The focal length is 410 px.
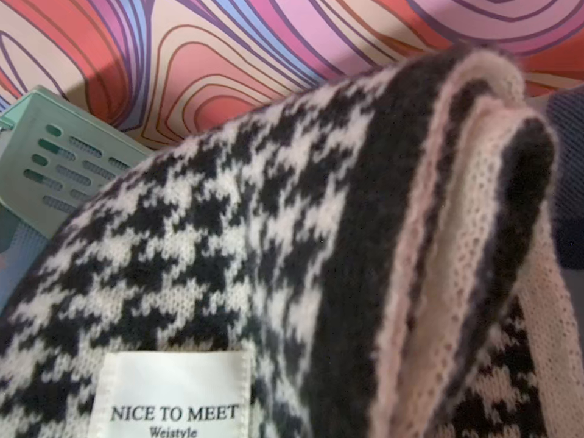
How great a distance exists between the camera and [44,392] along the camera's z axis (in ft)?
0.537

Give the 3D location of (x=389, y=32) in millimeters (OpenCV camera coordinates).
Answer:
(85, -151, 340)

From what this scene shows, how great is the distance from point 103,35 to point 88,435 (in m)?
0.343

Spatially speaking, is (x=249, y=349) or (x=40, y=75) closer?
(x=249, y=349)

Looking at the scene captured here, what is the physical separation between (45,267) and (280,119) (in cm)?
12.3

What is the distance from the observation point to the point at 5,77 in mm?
463

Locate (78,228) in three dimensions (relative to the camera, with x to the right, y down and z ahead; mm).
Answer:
(-88, 3, 192)

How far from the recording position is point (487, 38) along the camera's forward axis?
0.326 meters

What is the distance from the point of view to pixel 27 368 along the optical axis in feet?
0.549

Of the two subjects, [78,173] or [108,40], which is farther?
[108,40]

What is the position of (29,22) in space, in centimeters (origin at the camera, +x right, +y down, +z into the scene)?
(-22.6, -16.3, 40.1)

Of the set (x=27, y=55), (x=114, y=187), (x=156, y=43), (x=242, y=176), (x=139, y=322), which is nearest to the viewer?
(x=242, y=176)

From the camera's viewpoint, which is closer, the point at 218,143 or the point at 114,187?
the point at 218,143

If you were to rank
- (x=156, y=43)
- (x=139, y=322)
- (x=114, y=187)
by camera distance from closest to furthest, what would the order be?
1. (x=139, y=322)
2. (x=114, y=187)
3. (x=156, y=43)

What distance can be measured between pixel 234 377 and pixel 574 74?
1.245 feet

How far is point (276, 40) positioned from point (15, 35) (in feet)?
0.784

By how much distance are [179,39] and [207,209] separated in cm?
27.9

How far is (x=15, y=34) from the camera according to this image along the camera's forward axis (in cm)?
41.4

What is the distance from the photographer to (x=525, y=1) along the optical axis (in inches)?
11.61

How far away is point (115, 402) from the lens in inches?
6.44

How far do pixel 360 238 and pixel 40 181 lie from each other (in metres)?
0.326

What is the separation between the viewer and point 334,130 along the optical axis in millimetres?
106

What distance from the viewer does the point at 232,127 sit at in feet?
0.510
